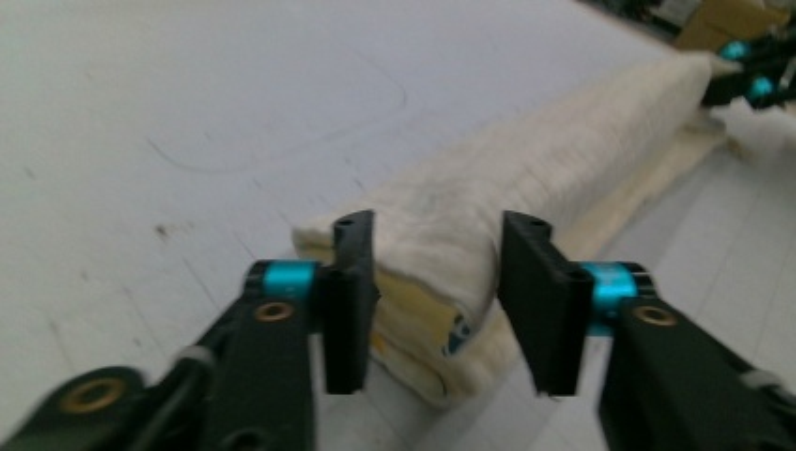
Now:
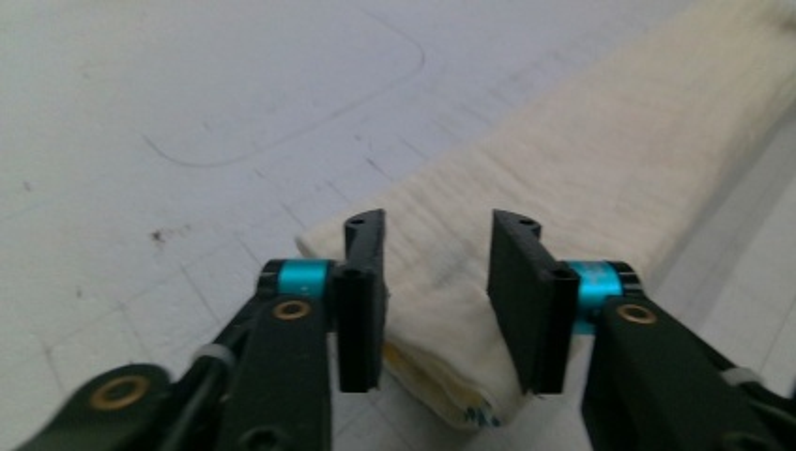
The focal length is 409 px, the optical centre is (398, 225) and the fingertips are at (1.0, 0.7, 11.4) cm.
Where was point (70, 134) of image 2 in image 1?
[73, 129]
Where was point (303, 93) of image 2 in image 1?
[297, 115]
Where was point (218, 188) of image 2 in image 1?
[219, 193]
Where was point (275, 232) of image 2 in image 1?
[272, 235]
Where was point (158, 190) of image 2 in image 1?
[162, 189]
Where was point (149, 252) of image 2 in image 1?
[153, 244]
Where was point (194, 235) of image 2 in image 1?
[196, 232]
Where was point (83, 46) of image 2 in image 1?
[86, 47]
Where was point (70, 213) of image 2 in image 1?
[74, 202]
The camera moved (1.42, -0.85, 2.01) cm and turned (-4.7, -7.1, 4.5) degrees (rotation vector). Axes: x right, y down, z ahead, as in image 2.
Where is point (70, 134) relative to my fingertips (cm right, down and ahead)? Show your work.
Match in image 1: (73, 129)
Lens distortion: small
With the camera's turn undone = (73, 129) rotated by (4.7, 7.1, -4.5) degrees = (136, 125)
Shift in x = 136 - 70 = 66 px
Pixels from centre = 136 - 398 = -262 px
Depth = (focal length × move right - pixels from centre × move ahead) / shift = (409 × 1.42 - (-262) × 2.01) / 66 = (580.78 - (-526.62)) / 66 = 1107.4 / 66 = 16.8 cm
Right of the camera = (x - centre x) × depth / focal length = (70 - 398) × 16.8 / 409 = -13.5 cm
Down from the camera = (y - centre y) × depth / focal length = (134 - 225) × 16.8 / 409 = -3.7 cm
Offset = (right, down, depth) - fingertips = (-13.5, -3.7, 16.8) - (1.0, 0.7, 11.4) = (-14.5, -4.4, 5.4) cm
Between the fingers? no
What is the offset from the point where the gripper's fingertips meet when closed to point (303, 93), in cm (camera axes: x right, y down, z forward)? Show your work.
Match in image 1: (297, 115)
Lens distortion: small
With the camera's turn undone = (297, 115) rotated by (4.7, 7.1, -4.5) degrees = (338, 88)
Shift in x = 338 - 303 = 35 px
Pixels from centre = 338 - 398 = -60 px
Depth = (focal length × move right - pixels from centre × move ahead) / shift = (409 × 1.42 - (-60) × 2.01) / 35 = (580.78 - (-120.6)) / 35 = 701.38 / 35 = 20.0 cm
Right of the camera = (x - centre x) × depth / focal length = (303 - 398) × 20.0 / 409 = -4.6 cm
Down from the camera = (y - centre y) × depth / focal length = (93 - 225) × 20.0 / 409 = -6.5 cm
Offset = (right, down, depth) - fingertips = (-4.6, -6.5, 20.0) - (1.0, 0.7, 11.4) = (-5.6, -7.2, 8.6) cm
Between the fingers? no
